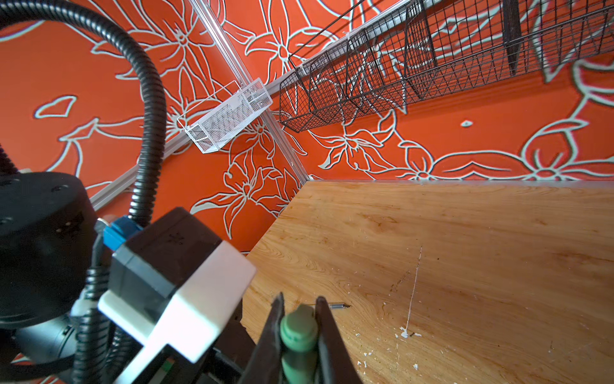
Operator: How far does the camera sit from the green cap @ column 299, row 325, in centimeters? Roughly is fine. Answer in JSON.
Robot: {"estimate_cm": 8}
